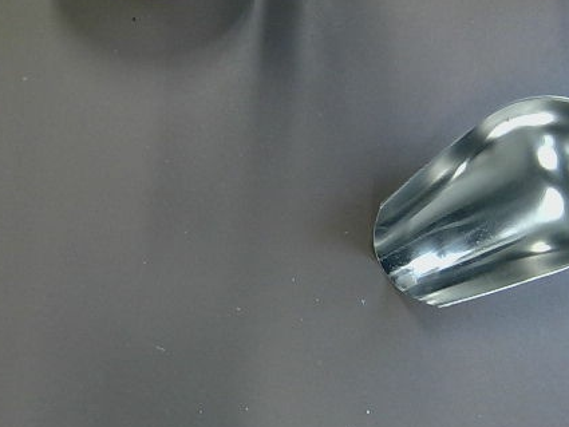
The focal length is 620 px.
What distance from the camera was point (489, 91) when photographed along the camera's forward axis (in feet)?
1.32

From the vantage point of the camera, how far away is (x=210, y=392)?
14.40 inches

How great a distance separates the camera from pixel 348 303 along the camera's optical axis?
37.7 centimetres

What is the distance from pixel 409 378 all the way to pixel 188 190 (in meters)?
0.17

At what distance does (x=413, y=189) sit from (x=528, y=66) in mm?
123

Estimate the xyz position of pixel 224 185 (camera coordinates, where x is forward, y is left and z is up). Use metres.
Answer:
(0.387, 0.038, 0.018)

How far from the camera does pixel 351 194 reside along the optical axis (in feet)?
1.27

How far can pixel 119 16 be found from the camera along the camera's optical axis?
405mm

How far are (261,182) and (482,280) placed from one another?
0.14 meters

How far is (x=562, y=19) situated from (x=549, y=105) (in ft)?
0.29

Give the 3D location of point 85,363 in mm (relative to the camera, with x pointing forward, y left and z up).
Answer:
(366, 119, -89)

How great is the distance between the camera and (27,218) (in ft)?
1.25

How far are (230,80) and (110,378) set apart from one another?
0.652ft

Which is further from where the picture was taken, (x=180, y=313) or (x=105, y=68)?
(x=105, y=68)

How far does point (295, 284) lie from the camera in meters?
0.38

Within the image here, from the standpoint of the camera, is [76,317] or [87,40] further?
[87,40]

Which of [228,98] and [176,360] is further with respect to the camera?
[228,98]

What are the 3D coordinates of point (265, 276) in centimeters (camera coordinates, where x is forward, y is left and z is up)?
(37.8, 1.2, -3.8)

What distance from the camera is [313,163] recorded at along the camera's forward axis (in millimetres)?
391

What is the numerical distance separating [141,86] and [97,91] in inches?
1.13

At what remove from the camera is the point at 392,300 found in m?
0.38
